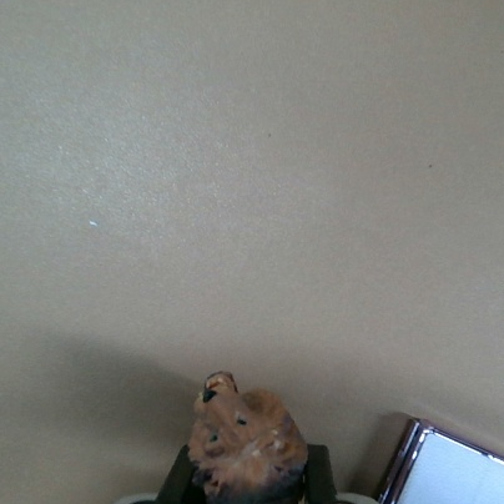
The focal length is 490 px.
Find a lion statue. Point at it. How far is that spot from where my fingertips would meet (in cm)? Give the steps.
Where the fingertips would meet: at (253, 475), depth ~ 16.4 cm
Lion statue: at (245, 444), depth ~ 12.9 cm
Ahead = object depth - fingertip depth = 12.9 - 16.4 = -3.5 cm
Right of the fingertips ~ 0.0 cm
Down from the fingertips ~ -2.2 cm
Total distance = sqrt(ahead**2 + right**2 + down**2) = sqrt((-3.5)**2 + 0.0**2 + (-2.2)**2) = 4.1 cm
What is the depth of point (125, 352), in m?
0.18
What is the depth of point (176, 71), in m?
0.18
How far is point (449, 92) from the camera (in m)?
0.20
